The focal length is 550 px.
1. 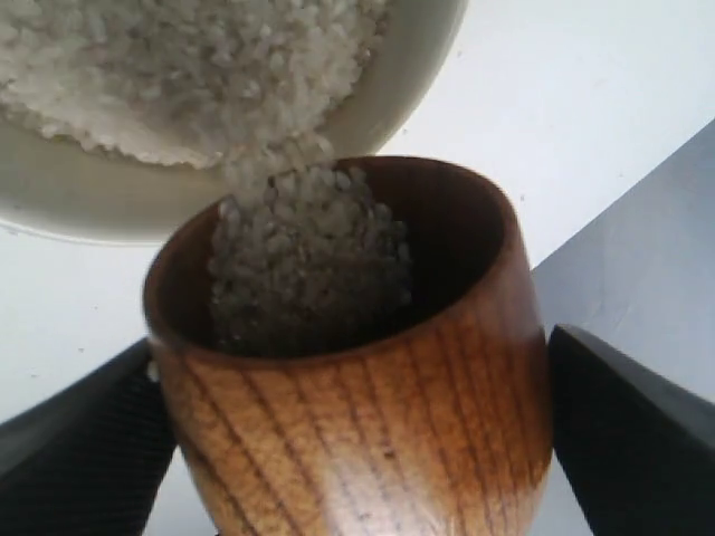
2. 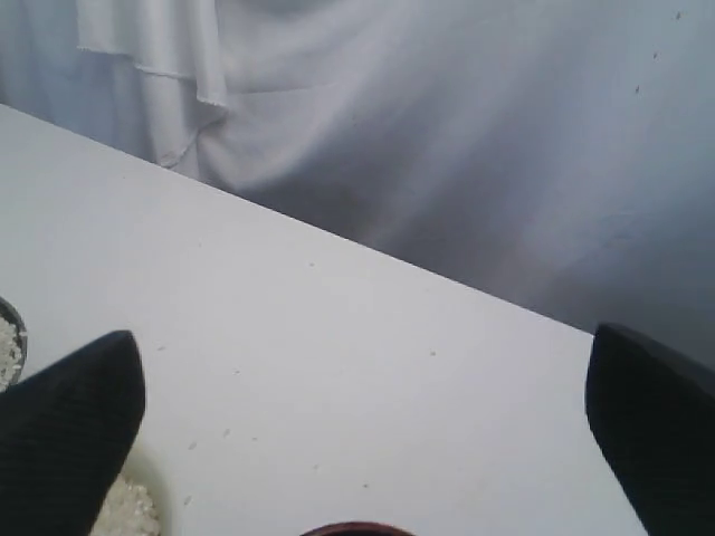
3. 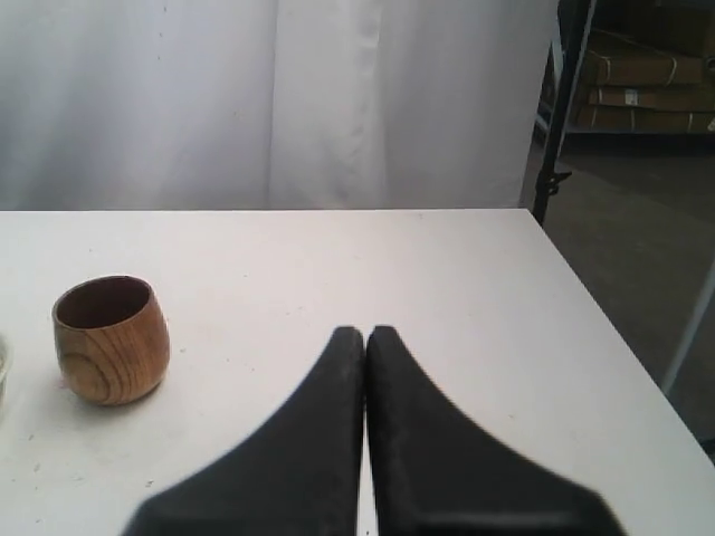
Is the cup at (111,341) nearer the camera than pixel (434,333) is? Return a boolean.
true
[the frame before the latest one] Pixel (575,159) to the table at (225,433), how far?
I get 45.1 cm.
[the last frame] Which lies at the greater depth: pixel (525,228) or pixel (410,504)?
My answer is pixel (525,228).
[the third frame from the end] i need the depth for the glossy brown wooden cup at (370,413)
The depth is 7.5 cm.
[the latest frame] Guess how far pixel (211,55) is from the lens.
It's 81.4 cm away.
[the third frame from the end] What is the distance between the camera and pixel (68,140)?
That's 14.0 cm.
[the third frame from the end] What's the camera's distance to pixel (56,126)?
Approximately 13.5 cm.
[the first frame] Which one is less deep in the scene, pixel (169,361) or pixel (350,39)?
Pixel (169,361), by the look of it.
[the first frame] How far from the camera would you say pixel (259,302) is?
Around 11.2 cm.
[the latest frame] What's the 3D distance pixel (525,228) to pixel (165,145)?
Somewhere around 55.2 cm.
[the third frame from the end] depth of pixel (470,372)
Roughly 8.0 cm from the viewpoint.
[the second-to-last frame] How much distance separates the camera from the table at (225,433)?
That's 29.7 cm.
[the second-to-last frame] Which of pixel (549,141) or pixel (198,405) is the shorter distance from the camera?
Pixel (198,405) is in front.
